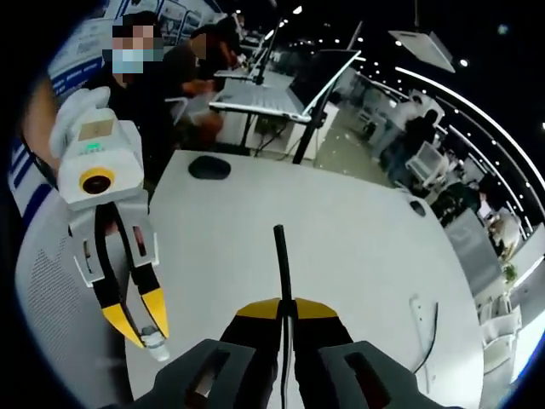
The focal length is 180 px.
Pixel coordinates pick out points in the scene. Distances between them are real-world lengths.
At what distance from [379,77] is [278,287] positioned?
5.510m

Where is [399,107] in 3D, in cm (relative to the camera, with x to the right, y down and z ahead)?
(215.1, -189.1, 233.3)

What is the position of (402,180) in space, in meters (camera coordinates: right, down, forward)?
(2.016, -0.530, 2.480)

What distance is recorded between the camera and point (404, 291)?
33.8 centimetres

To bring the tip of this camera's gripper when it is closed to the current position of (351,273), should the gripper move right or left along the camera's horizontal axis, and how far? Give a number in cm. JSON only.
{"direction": "right", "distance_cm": 13.8}

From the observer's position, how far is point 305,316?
0.256 ft

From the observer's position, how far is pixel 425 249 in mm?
486

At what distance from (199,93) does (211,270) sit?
1.455 meters

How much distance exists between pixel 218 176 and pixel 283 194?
15.7 centimetres

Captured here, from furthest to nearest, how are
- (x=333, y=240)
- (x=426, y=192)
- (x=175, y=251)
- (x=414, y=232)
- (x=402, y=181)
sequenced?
(x=402, y=181)
(x=426, y=192)
(x=414, y=232)
(x=333, y=240)
(x=175, y=251)

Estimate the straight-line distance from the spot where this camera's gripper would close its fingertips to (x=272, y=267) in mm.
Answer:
171

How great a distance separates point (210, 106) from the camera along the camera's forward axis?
360mm

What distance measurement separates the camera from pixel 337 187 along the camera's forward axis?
523 mm

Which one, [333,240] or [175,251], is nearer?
[175,251]

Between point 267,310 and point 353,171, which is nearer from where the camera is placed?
point 267,310

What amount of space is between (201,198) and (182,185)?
2.31 inches

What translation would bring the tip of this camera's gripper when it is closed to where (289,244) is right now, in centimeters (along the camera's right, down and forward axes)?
(1.1, -0.2, 21.0)

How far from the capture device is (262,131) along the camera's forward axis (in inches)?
87.92

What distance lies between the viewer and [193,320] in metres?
0.196

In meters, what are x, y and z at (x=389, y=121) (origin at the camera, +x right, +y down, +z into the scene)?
(2.037, -1.704, 2.627)

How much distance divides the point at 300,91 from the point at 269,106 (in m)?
0.154

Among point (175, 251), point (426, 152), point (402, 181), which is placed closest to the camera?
point (175, 251)

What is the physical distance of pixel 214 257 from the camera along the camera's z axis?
0.270 meters

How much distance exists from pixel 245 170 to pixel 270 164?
8.0 centimetres

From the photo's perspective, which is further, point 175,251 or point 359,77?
point 359,77

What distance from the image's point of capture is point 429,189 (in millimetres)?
2153

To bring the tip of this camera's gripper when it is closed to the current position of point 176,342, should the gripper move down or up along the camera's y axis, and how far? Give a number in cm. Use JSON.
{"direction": "down", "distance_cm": 11.4}
